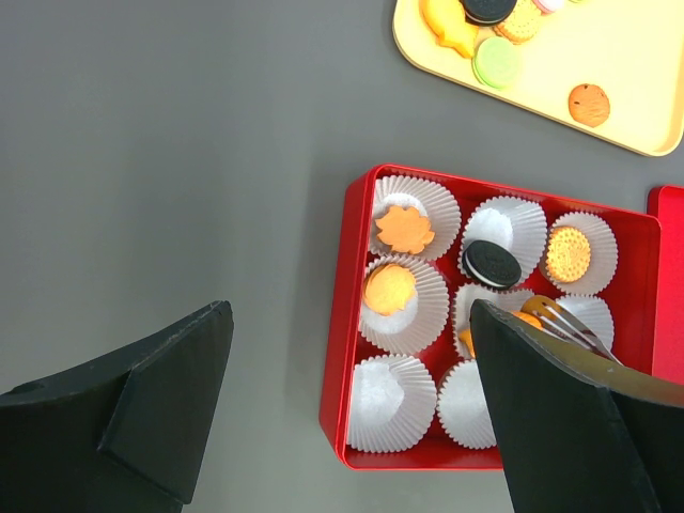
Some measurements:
I'm trying to figure out where the white paper cup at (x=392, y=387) is compared to the tips of the gripper fingers. Can you give me x, y, z in inches? The axes follow the camera: x right, y down, z forward.
(1.3, 3.2, 6.8)
Please provide the x, y, z coordinates, in inches, of the orange cookie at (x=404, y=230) in a frame centered at the closed fingertips of the gripper and aligned with the camera (x right, y down, z forward).
(1.7, -1.6, 6.6)
